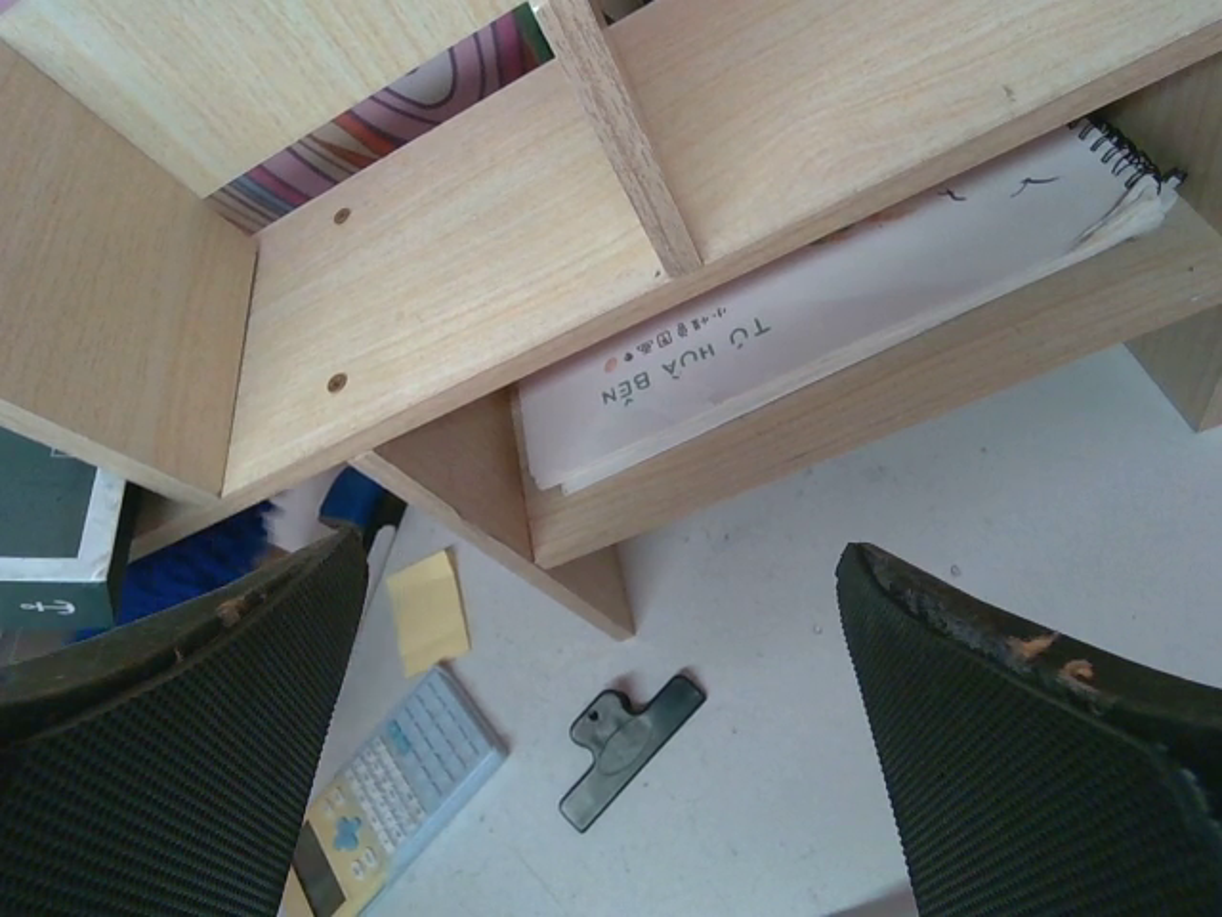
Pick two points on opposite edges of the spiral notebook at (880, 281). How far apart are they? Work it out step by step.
True size ~ 28.6 cm
Edges: (525, 443), (1146, 161)
Size in the image = sqrt((1146 - 525)**2 + (443 - 161)**2) = 682 px
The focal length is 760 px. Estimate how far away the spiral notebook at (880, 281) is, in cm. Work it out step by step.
Depth = focal length * true size / size in the image = 760 * 28.6 / 682 = 31.9 cm
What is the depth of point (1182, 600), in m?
0.35
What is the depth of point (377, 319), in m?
0.28
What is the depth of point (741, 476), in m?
0.33
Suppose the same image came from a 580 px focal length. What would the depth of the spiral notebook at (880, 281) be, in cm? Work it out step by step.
Depth = focal length * true size / size in the image = 580 * 28.6 / 682 = 24.3 cm
